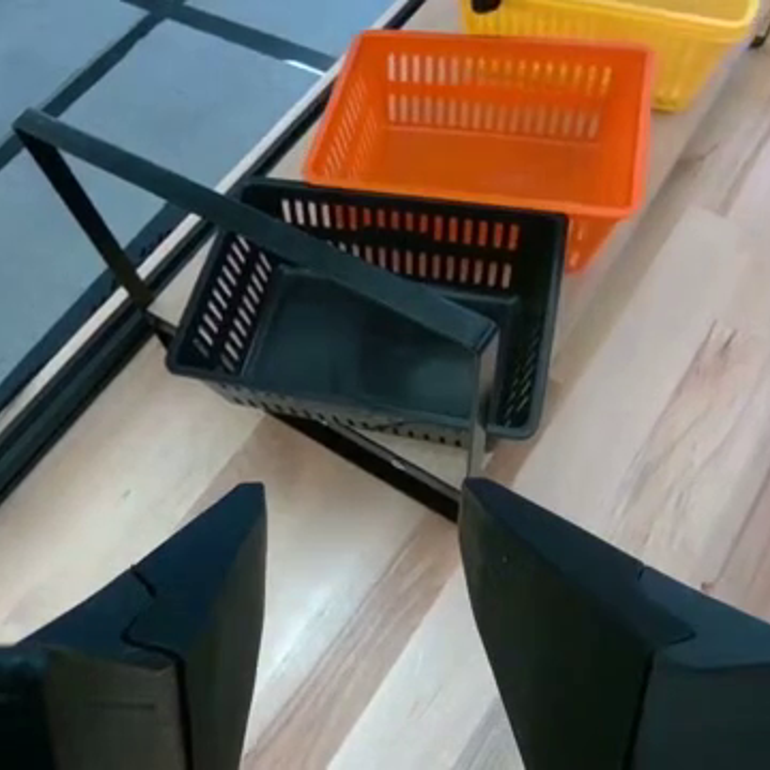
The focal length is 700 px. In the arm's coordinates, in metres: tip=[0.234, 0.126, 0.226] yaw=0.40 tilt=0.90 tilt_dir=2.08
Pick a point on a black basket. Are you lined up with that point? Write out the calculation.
Black basket: at (302, 351)
Going straight down, the gripper lands at: (395, 703)
Error right in the image ~ -0.035 m
Error up in the image ~ 0.167 m
Image right, in the arm's axes = (cos(yaw), sin(yaw)) = (cos(0.40), sin(0.40)) = (0.921, 0.389)
Image up, in the arm's axes = (-sin(yaw), cos(yaw)) = (-0.389, 0.921)
Move = error right * image right + error up * image up = -0.035 * (0.921, 0.389) + 0.167 * (-0.389, 0.921) = (-0.097, 0.140) m
New position = tip + move = (0.234, 0.126) + (-0.097, 0.140) = (0.137, 0.266) m
Length of the move = sqrt((-0.097)**2 + 0.140**2) = 0.170 m
Lined up (within 0.02 m)? 0.170 >= 0.02, so no
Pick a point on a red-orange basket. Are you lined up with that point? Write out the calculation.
Red-orange basket: at (497, 120)
Going straight down, the gripper lands at: (395, 703)
Error right in the image ~ 0.084 m
Error up in the image ~ 0.302 m
Image right, in the arm's axes = (cos(yaw), sin(yaw)) = (cos(0.40), sin(0.40)) = (0.921, 0.389)
Image up, in the arm's axes = (-sin(yaw), cos(yaw)) = (-0.389, 0.921)
Move = error right * image right + error up * image up = 0.084 * (0.921, 0.389) + 0.302 * (-0.389, 0.921) = (-0.040, 0.311) m
New position = tip + move = (0.234, 0.126) + (-0.040, 0.311) = (0.194, 0.437) m
Length of the move = sqrt((-0.040)**2 + 0.311**2) = 0.314 m
Lined up (within 0.02 m)? 0.314 >= 0.02, so no
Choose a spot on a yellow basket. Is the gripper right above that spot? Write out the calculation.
Yellow basket: at (691, 31)
Going straight down, the gripper lands at: (395, 703)
Error right in the image ~ 0.178 m
Error up in the image ~ 0.300 m
Image right, in the arm's axes = (cos(yaw), sin(yaw)) = (cos(0.40), sin(0.40)) = (0.921, 0.389)
Image up, in the arm's axes = (-sin(yaw), cos(yaw)) = (-0.389, 0.921)
Move = error right * image right + error up * image up = 0.178 * (0.921, 0.389) + 0.300 * (-0.389, 0.921) = (0.047, 0.346) m
New position = tip + move = (0.234, 0.126) + (0.047, 0.346) = (0.281, 0.472) m
Length of the move = sqrt(0.047**2 + 0.346**2) = 0.349 m
Lined up (within 0.02 m)? 0.349 >= 0.02, so no
